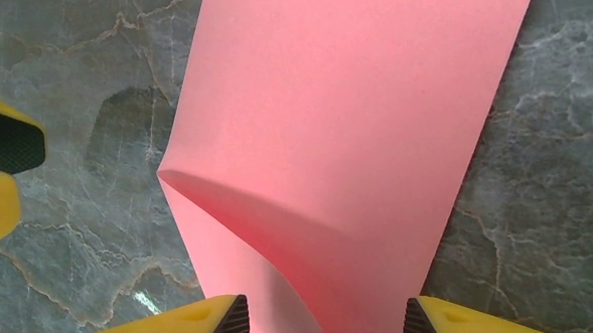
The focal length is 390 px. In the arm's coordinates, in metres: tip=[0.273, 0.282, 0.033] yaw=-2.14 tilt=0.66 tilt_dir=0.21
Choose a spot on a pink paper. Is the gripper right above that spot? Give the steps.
Pink paper: at (352, 47)
Where the gripper would land: (355, 294)
Offset right in the picture ≈ 0.000 m
Offset up in the picture ≈ 0.067 m
Picture right, in the arm's axes = (cos(yaw), sin(yaw)) = (cos(-2.14), sin(-2.14)) = (-0.539, -0.842)
Picture up, in the arm's axes = (-sin(yaw), cos(yaw)) = (0.842, -0.539)
Move = offset right · picture right + offset up · picture up = 0.000 · (-0.539, -0.842) + 0.067 · (0.842, -0.539) = (0.056, -0.036) m
New position = tip + move = (0.273, 0.282) + (0.056, -0.036) = (0.329, 0.246) m
Distance to move = √(0.056² + (-0.036)²) = 0.067 m
Lined up (within 0.02 m)? 0.067 ≥ 0.02, so no
